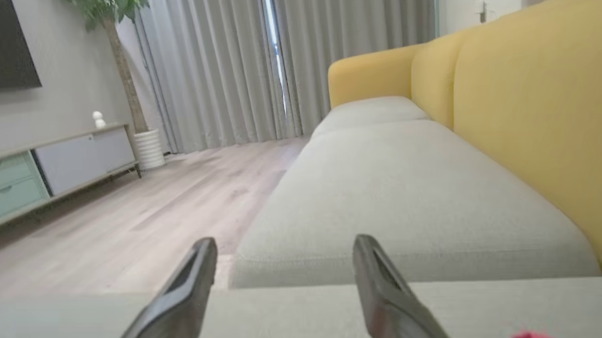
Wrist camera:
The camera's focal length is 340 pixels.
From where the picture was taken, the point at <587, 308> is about 0.29m away.
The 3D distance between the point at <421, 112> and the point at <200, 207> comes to 1.25m.
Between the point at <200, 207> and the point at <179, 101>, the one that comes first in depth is the point at <200, 207>.
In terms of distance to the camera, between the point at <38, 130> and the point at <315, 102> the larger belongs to the point at <315, 102>.
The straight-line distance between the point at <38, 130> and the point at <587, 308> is 3.01m.
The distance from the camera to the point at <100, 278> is 1.23m.
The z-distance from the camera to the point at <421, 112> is 1.68m.
